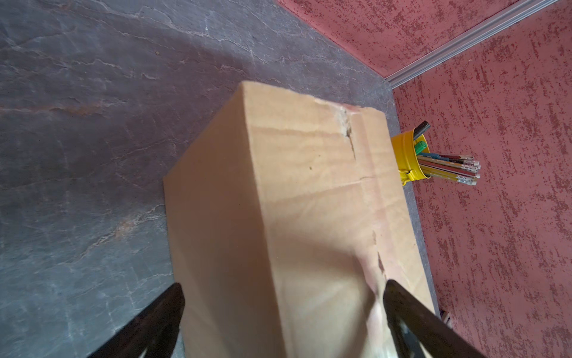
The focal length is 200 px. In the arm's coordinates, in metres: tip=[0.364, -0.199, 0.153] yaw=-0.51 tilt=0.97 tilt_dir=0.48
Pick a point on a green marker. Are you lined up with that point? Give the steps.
Green marker: pixel (421, 144)
Where the gripper would land, going straight down: (282, 294)
Gap right in the picture ≈ 0.315 m
Gap up in the picture ≈ 0.170 m
Picture right, in the arm's axes = (cos(yaw), sin(yaw)) = (cos(-0.51), sin(-0.51)) = (0.873, -0.488)
Picture up, in the arm's axes = (-sin(yaw), cos(yaw)) = (0.488, 0.873)
Move = gap right · picture right + gap up · picture up = 0.315 · (0.873, -0.488) + 0.170 · (0.488, 0.873) = (0.358, -0.005) m
Goal = tip + move = (0.364, -0.199) + (0.358, -0.005) = (0.722, -0.204) m
Length of the move = √(0.358² + (-0.005)²) = 0.358 m
Lined up (within 0.02 m)? 0.358 ≥ 0.02, so no
